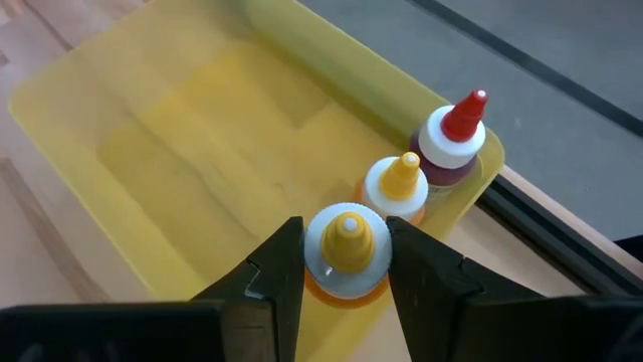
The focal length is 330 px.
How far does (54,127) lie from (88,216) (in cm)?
9.5

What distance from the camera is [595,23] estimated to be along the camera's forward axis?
4.716 feet

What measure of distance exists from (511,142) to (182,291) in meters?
1.29

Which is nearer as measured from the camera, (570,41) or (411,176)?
(411,176)

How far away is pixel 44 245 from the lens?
0.23 m

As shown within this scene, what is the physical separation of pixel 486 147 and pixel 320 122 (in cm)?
13.1

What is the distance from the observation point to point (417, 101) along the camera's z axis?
214 mm

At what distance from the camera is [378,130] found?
0.26m

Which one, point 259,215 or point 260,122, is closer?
point 259,215

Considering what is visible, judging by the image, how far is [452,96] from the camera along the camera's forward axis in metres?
1.30

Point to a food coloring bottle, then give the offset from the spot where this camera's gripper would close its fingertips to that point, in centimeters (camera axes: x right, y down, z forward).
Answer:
[348,250], offset (-0.3, 0.1, -2.0)

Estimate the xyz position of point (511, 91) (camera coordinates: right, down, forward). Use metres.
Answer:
(0.775, -0.352, 1.302)

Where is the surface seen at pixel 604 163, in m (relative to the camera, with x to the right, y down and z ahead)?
(1.027, -0.055, 1.162)

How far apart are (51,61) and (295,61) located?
23.2 centimetres

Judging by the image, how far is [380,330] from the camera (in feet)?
0.68

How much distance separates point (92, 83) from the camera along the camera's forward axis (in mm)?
292

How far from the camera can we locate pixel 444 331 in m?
0.07

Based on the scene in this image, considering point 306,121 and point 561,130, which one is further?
point 561,130
